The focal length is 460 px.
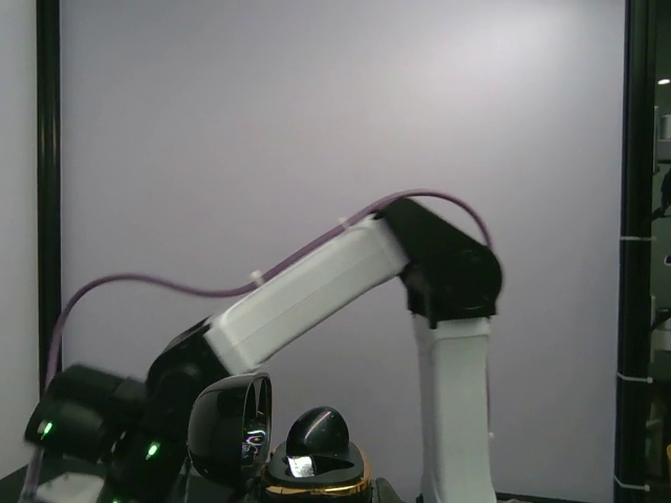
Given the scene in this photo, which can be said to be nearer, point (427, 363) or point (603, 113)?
point (427, 363)

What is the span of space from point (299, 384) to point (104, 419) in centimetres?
46.4

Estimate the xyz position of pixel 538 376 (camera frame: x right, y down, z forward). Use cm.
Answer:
(31.9, 19.7, 72.8)

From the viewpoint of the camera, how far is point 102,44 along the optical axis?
85.4 cm

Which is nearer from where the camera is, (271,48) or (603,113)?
(603,113)

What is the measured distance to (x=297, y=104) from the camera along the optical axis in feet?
2.591

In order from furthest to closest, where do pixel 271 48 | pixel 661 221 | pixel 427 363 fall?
pixel 271 48, pixel 661 221, pixel 427 363

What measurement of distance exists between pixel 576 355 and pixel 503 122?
382 mm

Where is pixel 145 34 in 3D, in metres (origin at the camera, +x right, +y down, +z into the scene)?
(-0.358, -0.409, 0.839)

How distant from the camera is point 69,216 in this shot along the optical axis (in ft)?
2.849

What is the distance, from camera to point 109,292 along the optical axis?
0.855 m

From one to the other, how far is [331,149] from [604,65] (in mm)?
434

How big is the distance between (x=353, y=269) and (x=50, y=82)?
2.655ft

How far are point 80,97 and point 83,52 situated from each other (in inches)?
3.44

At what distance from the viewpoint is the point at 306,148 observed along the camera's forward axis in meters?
0.787

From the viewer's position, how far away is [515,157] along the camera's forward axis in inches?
28.73

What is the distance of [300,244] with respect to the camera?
78.9 centimetres

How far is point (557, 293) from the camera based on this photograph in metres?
0.722

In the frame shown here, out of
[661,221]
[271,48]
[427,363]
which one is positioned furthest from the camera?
[271,48]

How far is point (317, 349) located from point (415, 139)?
1.276ft

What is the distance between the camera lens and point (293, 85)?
0.791m

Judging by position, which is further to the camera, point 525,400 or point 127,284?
point 127,284

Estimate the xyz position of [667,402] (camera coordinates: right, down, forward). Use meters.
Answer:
(0.532, 0.244, 0.747)
